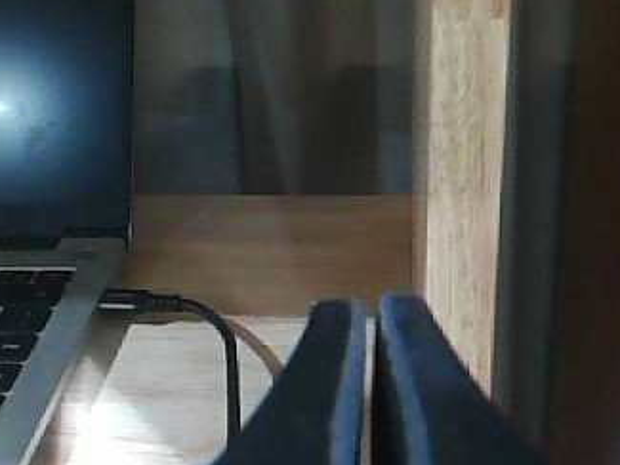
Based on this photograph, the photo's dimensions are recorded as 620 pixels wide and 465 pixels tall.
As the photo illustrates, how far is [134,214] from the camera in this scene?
538 millimetres

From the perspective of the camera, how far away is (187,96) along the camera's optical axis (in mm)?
642

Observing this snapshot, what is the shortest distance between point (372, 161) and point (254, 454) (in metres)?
0.619

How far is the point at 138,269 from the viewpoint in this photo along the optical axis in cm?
48.7

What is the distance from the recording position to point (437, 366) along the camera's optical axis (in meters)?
0.095

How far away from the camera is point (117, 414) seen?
0.393 meters

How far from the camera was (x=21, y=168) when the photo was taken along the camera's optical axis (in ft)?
1.673

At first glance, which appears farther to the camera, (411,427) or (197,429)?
(197,429)

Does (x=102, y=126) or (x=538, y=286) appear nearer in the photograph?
(x=102, y=126)

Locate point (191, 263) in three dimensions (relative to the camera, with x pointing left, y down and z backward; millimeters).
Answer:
(60, 16, -490)

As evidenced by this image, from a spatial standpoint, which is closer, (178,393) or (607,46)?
(178,393)

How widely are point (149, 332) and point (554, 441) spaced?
43.2 centimetres

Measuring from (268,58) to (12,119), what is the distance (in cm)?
18.7

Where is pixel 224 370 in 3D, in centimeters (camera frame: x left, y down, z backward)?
(3.6, 5.9, -41.8)

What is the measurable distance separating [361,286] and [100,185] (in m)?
0.151

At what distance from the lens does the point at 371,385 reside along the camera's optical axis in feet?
0.348

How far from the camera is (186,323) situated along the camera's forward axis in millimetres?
447

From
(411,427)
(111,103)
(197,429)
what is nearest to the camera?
(411,427)

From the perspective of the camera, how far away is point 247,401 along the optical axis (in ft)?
1.323

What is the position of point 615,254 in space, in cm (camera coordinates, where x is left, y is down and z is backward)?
(-20.0, 1.5, -61.7)

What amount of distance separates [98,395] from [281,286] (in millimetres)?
109

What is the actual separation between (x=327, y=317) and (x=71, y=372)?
323mm

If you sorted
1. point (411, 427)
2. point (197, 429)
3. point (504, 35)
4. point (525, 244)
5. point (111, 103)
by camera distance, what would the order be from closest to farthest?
point (411, 427)
point (504, 35)
point (197, 429)
point (111, 103)
point (525, 244)
